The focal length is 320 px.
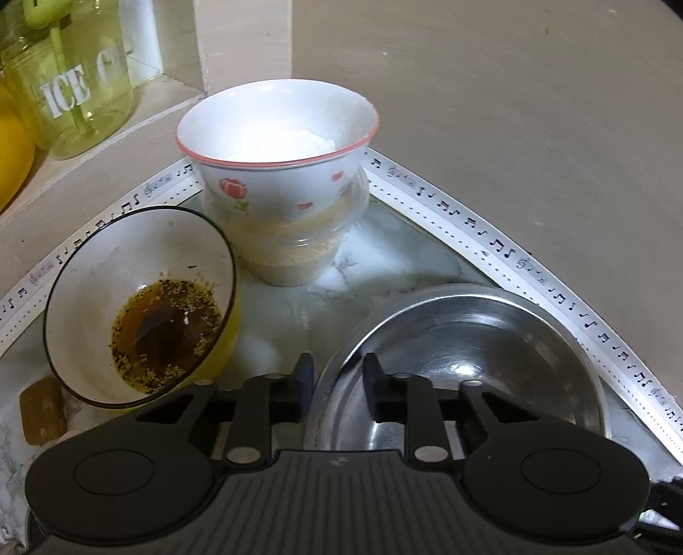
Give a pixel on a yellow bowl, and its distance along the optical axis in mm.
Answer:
[141, 308], 198 mm

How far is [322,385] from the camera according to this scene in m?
0.142

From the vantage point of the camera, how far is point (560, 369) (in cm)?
15.8

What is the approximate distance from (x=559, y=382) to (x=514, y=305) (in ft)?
0.200

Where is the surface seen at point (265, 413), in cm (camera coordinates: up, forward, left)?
(-3.3, 7.6, 1.9)

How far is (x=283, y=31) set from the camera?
0.602ft

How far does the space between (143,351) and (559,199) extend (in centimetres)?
27.2

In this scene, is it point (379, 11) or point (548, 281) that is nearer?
point (379, 11)

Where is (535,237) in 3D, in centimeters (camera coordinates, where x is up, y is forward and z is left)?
(2.9, 16.7, -12.0)

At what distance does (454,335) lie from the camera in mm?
182

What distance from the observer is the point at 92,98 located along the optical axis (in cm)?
13.2

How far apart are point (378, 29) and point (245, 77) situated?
10.5cm

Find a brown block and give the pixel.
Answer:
[42, 410]

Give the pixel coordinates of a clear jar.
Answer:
(299, 252)

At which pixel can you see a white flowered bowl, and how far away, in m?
[277, 140], 0.193 m

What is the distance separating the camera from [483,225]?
191 millimetres

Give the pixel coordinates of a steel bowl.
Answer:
(469, 342)

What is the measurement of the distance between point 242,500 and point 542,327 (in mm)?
182

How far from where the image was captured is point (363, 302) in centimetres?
23.5

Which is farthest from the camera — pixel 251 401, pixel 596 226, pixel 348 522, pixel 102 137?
pixel 102 137

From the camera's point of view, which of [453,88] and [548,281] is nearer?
[453,88]

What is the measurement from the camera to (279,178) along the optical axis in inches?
5.30
